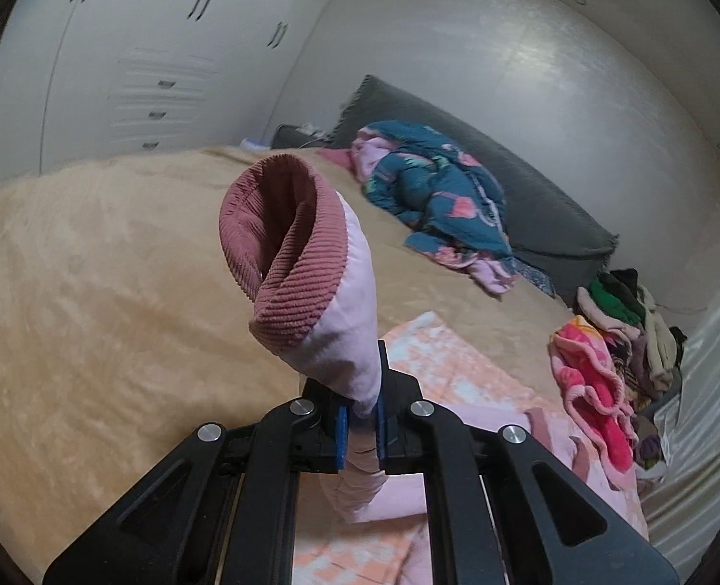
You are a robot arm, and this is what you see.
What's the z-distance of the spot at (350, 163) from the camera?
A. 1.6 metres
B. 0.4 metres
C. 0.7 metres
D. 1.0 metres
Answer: A.
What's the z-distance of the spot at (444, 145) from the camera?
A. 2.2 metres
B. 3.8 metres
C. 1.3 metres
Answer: C.
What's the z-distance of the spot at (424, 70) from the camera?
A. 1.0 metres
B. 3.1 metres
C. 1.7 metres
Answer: C.
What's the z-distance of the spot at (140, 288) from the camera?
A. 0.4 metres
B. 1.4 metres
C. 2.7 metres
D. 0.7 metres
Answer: A.
